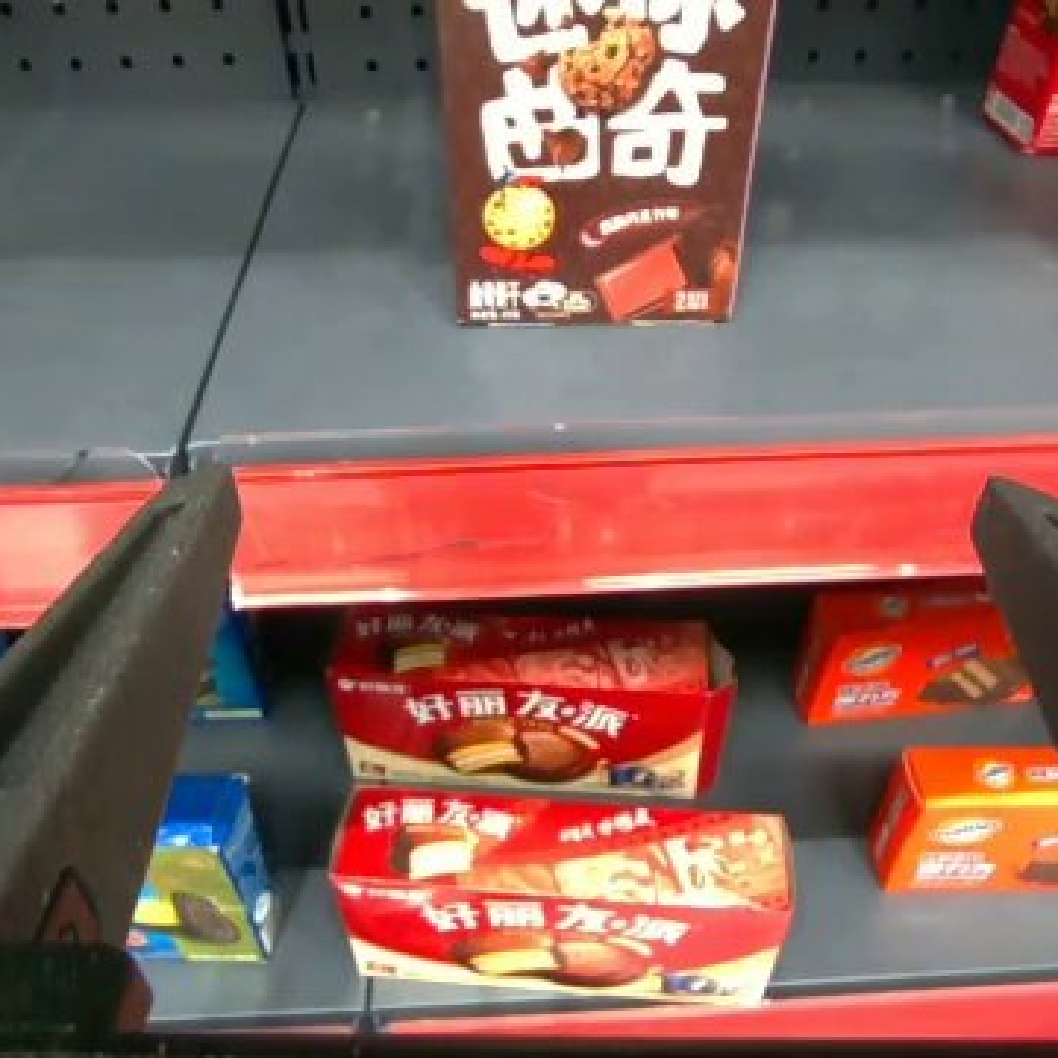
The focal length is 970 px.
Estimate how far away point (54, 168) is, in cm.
43.2
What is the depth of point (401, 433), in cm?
27.7
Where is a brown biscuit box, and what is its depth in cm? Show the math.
Position in the image: (603, 89)
Edge pixels: (448, 161), (750, 161)
Span in the image = 750 - 448 = 302 px
Real span ≈ 8.9 cm
Depth = focal length × real span / span in the image = 970 × 8.9 / 302 = 28.6 cm
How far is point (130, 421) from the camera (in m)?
0.286
